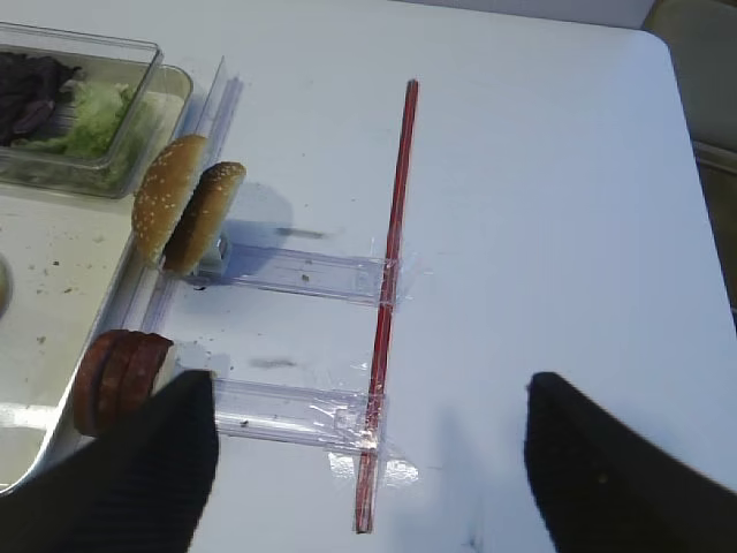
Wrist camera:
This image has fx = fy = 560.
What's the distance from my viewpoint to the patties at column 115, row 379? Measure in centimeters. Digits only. 32.3
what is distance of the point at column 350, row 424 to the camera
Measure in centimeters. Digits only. 37.9
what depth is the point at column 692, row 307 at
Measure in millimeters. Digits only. 439
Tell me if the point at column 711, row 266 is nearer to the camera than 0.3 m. No
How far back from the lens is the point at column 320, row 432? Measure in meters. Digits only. 0.375
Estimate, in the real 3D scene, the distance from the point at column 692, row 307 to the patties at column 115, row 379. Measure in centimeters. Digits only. 41.3
